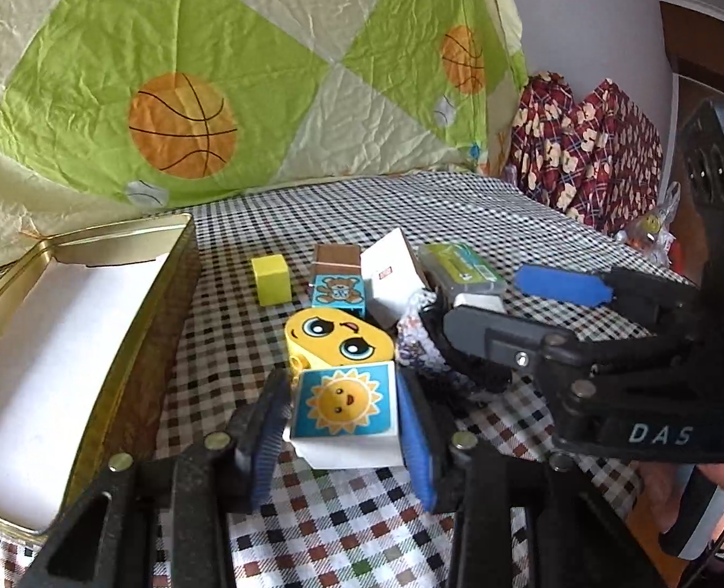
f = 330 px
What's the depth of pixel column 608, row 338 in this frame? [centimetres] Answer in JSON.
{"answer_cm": 22.1}

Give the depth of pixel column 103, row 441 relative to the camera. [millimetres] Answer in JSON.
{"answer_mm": 87}

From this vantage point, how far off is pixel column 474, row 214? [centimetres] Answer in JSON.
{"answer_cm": 45.7}

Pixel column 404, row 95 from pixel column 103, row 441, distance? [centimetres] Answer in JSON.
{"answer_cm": 62.8}

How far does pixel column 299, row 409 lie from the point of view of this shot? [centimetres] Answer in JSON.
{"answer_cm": 11.1}

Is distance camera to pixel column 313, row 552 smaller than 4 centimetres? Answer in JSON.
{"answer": false}

